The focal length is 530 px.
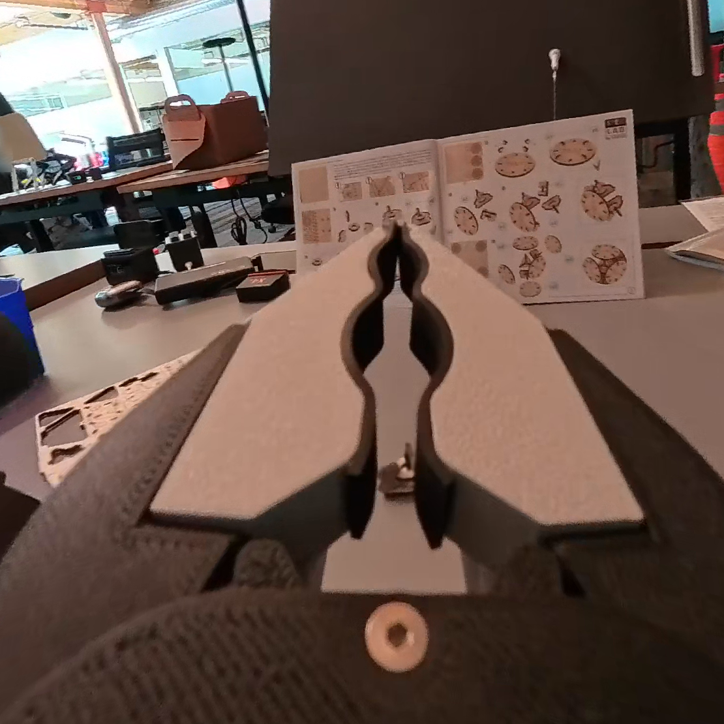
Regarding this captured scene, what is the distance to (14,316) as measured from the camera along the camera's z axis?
539 millimetres

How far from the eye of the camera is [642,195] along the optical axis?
2895 millimetres

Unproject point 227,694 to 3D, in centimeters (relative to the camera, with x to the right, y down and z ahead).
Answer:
(-1.1, 2.8, 5.3)

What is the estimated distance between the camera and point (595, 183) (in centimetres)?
43.9

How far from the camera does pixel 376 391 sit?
0.41m

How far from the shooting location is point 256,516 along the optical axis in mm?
69

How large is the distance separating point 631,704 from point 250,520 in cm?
4.3

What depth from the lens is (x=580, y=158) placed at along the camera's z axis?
0.44 meters

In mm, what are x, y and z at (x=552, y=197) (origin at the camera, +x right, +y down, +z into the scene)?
(180, -155, 457)

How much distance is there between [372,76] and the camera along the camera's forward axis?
0.53m

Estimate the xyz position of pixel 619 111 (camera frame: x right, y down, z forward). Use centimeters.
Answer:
(23.1, -22.4, 41.9)

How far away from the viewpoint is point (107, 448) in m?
0.08

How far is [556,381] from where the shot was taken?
0.272 feet
